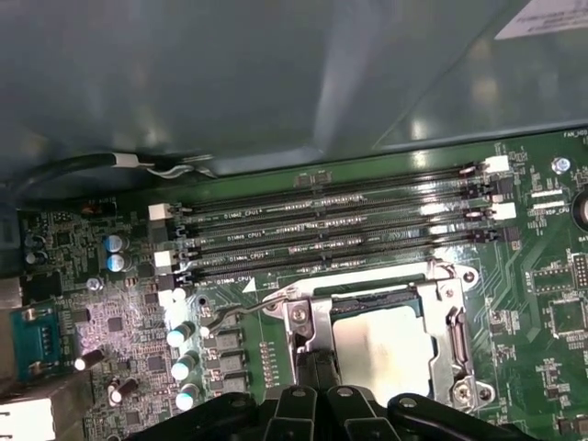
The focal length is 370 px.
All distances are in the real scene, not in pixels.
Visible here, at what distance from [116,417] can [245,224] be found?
112 millimetres

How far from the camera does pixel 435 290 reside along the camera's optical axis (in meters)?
0.17

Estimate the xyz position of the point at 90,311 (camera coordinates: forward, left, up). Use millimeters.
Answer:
(174, 98, -42)

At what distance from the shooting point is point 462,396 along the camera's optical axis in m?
0.17

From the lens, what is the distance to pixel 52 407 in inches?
5.74

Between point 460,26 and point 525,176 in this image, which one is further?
point 525,176

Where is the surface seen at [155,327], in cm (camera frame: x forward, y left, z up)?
(17.4, 6.6, -4.9)

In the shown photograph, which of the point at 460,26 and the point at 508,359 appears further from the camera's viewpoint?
the point at 508,359

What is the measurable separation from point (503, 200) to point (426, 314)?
0.06 m

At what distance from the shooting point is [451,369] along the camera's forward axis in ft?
0.55

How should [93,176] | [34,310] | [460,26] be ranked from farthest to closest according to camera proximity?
[34,310] → [93,176] → [460,26]

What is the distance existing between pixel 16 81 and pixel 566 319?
225 millimetres

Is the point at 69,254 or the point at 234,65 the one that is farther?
the point at 69,254

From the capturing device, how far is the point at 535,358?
0.17m

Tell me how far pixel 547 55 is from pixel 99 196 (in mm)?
178

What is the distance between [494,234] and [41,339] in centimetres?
21.1

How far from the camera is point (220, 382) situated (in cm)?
17.2

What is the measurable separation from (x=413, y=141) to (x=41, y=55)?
5.54 inches

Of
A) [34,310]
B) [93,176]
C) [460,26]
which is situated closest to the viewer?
[460,26]

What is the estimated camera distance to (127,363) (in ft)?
0.57

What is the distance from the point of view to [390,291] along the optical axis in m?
0.17

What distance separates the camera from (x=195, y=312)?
17.4 centimetres

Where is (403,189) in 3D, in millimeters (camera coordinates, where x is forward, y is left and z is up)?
(172, -52, 17)
